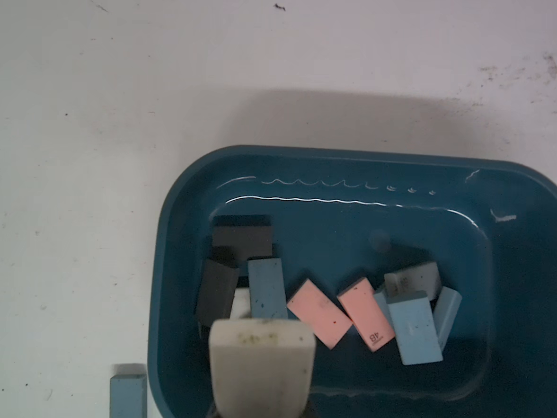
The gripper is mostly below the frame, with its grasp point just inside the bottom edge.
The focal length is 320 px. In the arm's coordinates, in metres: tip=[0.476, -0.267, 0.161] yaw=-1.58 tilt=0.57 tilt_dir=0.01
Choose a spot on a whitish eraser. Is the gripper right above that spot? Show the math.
Whitish eraser: pixel (260, 361)
Spot straight below the gripper: (264, 414)
Gap right in the image ≈ -0.001 m
Gap up in the image ≈ 0.020 m
Image right, in the arm's axes = (cos(yaw), sin(yaw)) = (cos(-1.58), sin(-1.58)) = (-0.009, -1.000)
Image up, in the arm's axes = (-sin(yaw), cos(yaw)) = (1.000, -0.009)
Move = gap right × image right + gap up × image up = -0.001 × (-0.009, -1.000) + 0.020 × (1.000, -0.009) = (0.020, 0.001) m
Target = tip + move = (0.476, -0.267) + (0.020, 0.001) = (0.496, -0.266) m
Distance to move = √(0.020² + 0.001²) = 0.02002 m
Lined up (within 0.02 m)? 0.02002 ≥ 0.02, so no
